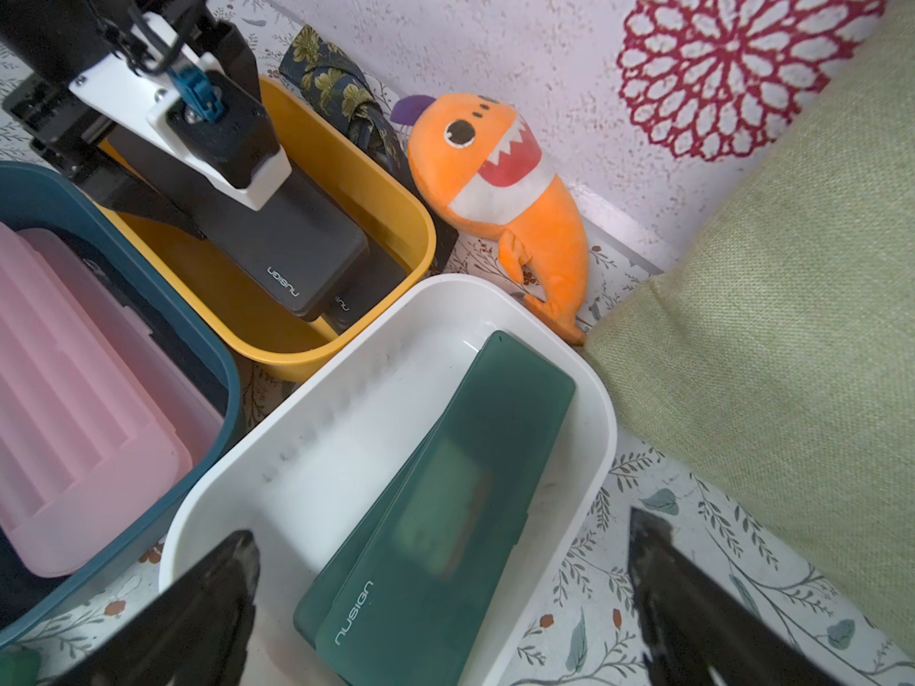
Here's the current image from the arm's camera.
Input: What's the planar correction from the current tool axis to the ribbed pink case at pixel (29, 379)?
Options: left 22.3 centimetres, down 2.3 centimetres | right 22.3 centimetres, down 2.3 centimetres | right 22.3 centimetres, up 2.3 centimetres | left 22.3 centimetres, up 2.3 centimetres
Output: left 22.3 centimetres, down 2.3 centimetres
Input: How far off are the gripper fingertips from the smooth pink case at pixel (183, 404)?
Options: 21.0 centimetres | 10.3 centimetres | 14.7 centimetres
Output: 21.0 centimetres
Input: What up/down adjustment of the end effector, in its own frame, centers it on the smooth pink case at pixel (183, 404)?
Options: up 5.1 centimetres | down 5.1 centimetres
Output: down 5.1 centimetres
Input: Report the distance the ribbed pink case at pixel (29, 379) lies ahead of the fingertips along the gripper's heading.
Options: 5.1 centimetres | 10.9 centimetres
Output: 10.9 centimetres
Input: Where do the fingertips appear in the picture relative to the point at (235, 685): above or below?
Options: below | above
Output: above
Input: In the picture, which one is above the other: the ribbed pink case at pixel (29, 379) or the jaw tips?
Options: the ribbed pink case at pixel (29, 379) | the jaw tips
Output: the ribbed pink case at pixel (29, 379)
